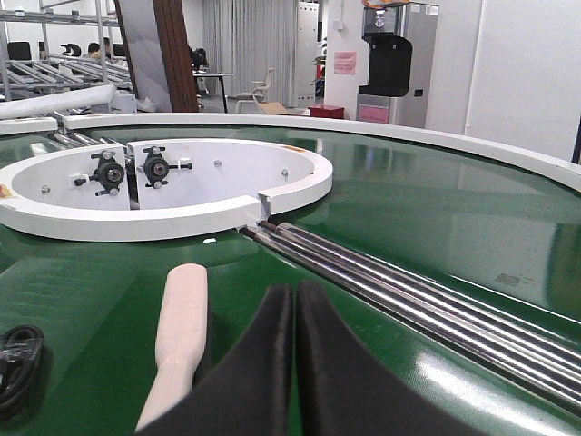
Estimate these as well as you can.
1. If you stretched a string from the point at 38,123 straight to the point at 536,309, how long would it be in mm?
Estimated: 1435 millimetres.
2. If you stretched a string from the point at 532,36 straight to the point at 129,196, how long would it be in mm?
Estimated: 2932 millimetres.
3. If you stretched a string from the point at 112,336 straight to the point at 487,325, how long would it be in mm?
Estimated: 362 millimetres.
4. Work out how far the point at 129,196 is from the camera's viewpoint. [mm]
Maybe 1095 millimetres.
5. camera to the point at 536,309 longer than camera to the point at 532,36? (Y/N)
N
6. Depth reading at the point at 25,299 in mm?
Around 479 millimetres.
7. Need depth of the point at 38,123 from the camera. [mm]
Its depth is about 1400 millimetres.
